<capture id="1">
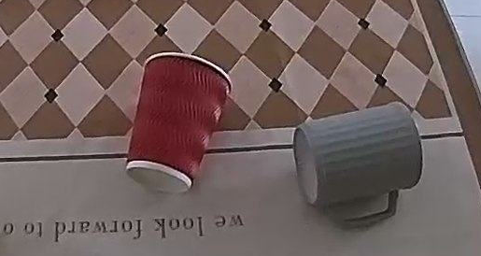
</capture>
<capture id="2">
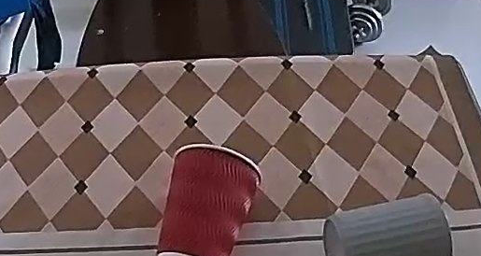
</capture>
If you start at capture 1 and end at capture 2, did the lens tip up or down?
Up.
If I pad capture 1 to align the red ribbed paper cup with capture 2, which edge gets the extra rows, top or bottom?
Top.
